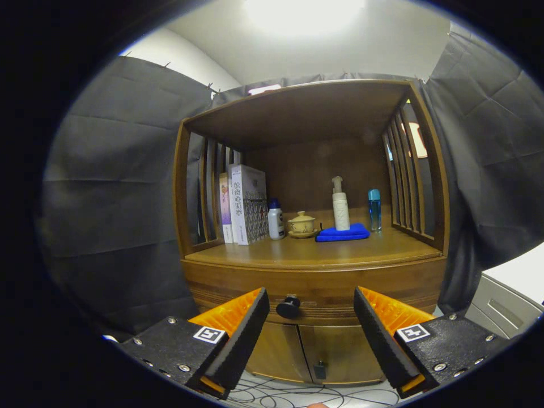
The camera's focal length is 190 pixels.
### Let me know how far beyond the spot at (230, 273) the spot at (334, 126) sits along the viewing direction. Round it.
About 0.16 m

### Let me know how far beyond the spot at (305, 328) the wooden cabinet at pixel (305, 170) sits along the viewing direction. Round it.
About 0.38 m

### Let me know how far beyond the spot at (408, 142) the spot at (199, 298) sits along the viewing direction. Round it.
About 0.06 m

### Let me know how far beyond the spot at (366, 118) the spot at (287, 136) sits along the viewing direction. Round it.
About 0.17 m

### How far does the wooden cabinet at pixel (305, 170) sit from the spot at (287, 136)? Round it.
About 0.16 m

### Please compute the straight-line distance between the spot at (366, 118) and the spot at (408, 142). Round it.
About 0.16 m

